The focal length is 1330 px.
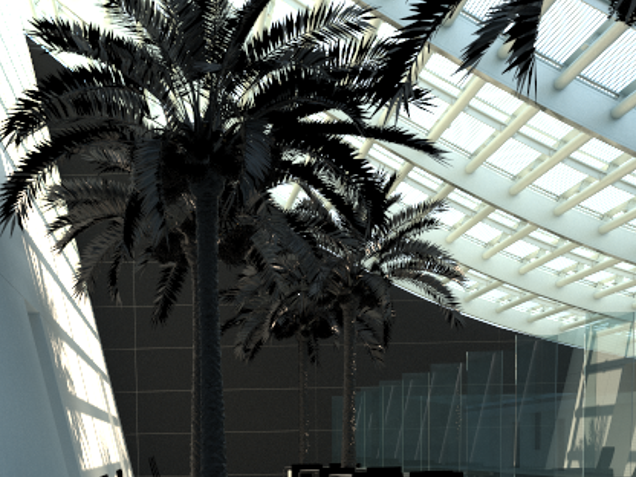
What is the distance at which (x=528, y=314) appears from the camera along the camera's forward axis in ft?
131

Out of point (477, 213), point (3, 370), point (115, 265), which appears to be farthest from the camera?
point (477, 213)

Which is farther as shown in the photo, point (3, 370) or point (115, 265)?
point (115, 265)

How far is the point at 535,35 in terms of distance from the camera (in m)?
8.56

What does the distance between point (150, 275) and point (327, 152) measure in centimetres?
2511

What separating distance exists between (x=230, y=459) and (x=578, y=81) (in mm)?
20103

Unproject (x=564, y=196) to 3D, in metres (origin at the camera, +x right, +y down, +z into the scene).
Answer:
(4.76, -0.70, 27.85)

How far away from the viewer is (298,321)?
119ft

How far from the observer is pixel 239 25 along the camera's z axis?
582 inches

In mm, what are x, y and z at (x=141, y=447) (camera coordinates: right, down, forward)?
(-5082, 5854, 38700)

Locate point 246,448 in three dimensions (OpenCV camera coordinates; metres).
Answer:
(-2.00, 5.94, 39.03)

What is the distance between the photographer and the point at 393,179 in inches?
1103

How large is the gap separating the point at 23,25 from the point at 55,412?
76.5ft

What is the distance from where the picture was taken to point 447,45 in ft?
71.1

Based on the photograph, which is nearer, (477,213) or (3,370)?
(3,370)

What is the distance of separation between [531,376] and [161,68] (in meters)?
5.97

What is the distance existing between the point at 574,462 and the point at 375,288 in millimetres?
11837

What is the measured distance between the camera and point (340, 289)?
2832 centimetres

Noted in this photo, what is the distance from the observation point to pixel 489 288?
3679 cm

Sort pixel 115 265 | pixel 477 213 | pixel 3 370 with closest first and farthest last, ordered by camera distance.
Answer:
pixel 3 370
pixel 115 265
pixel 477 213

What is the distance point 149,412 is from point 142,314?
2814 millimetres

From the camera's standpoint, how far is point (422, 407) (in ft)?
84.5
